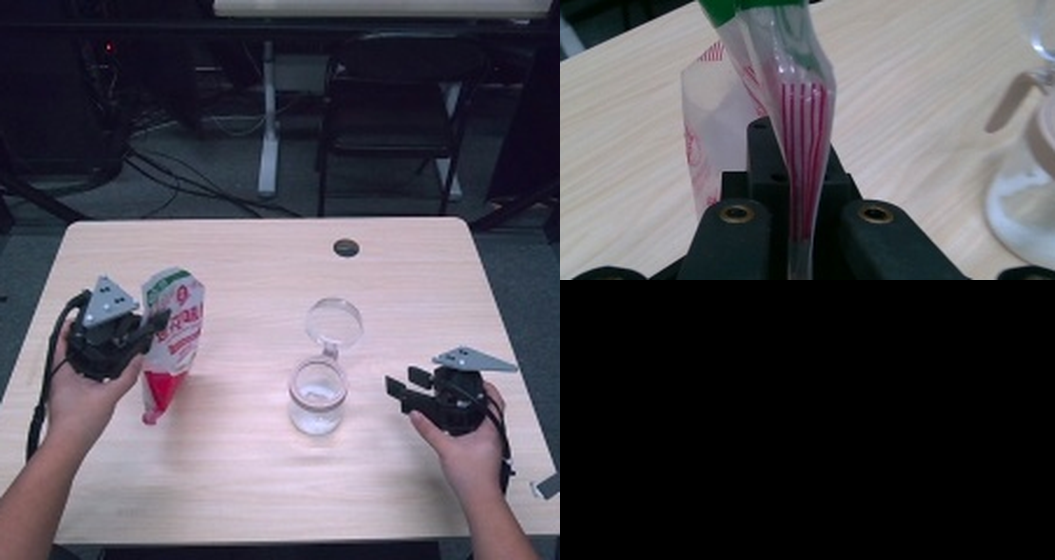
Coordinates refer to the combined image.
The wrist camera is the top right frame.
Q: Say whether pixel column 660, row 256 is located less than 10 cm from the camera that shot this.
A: no
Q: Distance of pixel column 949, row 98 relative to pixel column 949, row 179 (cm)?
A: roughly 9.2 cm
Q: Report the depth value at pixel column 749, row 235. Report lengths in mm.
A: roughly 69 mm
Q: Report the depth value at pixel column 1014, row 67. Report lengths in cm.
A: roughly 41.6 cm
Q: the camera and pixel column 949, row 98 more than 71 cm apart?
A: no
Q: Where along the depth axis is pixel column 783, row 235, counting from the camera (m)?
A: roughly 0.084 m
